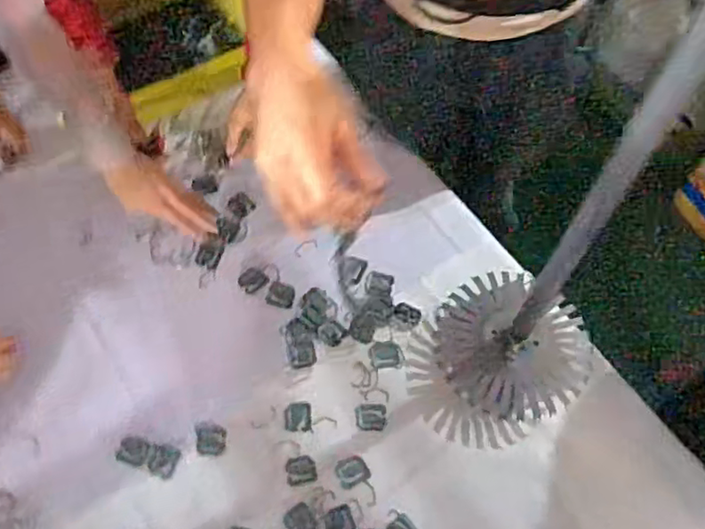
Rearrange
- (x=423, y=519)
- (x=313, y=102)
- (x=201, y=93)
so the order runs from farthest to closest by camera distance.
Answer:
(x=201, y=93) > (x=423, y=519) > (x=313, y=102)

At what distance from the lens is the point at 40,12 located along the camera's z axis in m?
0.80

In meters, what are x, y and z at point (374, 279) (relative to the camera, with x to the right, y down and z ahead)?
(0.032, 0.023, 0.915)

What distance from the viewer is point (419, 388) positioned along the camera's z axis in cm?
85.1

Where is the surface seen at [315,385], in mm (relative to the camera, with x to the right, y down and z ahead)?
(-52, 167, 849)

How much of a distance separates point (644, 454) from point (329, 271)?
50.2 cm

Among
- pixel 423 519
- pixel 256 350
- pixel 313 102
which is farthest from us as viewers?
pixel 256 350

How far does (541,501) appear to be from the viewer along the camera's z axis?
0.79 metres

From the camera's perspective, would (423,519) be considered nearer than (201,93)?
Yes

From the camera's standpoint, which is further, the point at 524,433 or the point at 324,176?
the point at 524,433

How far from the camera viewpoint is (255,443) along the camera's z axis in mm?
821

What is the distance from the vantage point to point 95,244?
0.91 metres

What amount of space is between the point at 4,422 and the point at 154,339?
219 millimetres

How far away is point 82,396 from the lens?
32.70 inches

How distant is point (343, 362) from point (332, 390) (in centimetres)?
4.2

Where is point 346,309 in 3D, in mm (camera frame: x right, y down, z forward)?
(-10, 67, 897)

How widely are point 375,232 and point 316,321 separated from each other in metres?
0.17

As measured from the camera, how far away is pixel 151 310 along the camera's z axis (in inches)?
34.81

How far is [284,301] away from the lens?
0.91 m

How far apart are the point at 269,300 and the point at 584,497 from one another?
1.700 feet

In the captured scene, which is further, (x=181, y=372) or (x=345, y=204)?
(x=181, y=372)

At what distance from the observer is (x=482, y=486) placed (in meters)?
0.80

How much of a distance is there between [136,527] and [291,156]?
1.917 ft
